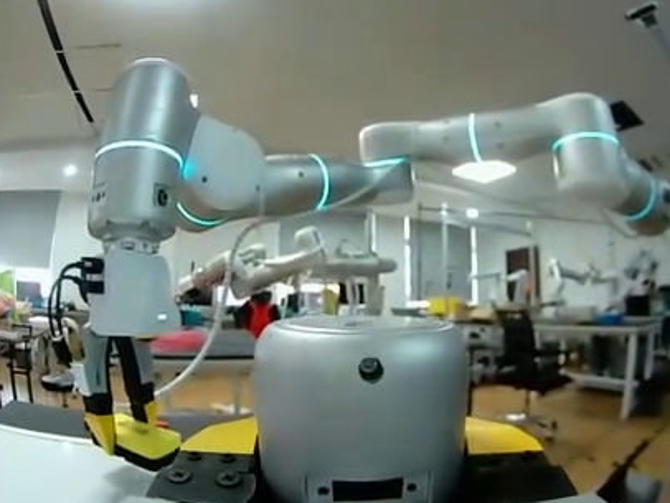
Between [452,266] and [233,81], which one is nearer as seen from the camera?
[233,81]

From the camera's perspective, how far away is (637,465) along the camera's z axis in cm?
108.3

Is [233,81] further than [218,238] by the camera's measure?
No

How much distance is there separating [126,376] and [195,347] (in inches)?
45.67

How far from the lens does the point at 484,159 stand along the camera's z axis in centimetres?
57.5

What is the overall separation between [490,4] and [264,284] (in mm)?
2031

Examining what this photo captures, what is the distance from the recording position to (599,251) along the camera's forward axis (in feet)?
12.369

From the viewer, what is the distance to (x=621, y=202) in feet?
1.547

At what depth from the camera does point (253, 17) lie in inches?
71.03

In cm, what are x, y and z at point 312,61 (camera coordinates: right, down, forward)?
(-19.0, -140.1, 231.0)

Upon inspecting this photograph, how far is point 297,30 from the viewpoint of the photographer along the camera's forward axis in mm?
1961

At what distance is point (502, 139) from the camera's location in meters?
0.531

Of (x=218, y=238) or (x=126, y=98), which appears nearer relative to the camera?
(x=126, y=98)

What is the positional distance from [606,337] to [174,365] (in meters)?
3.861

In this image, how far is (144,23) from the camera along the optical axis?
5.506 feet

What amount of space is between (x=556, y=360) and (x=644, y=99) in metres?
2.749

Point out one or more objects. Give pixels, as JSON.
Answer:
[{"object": "probe", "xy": [360, 426]}]

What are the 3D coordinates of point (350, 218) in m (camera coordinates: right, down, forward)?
(0.228, -0.487, 5.140)
